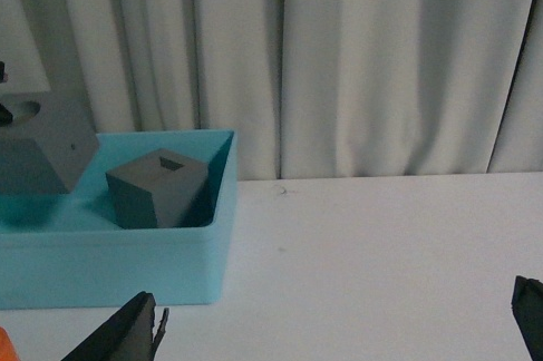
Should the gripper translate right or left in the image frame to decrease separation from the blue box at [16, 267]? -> left
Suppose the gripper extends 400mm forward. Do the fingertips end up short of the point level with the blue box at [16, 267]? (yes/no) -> no
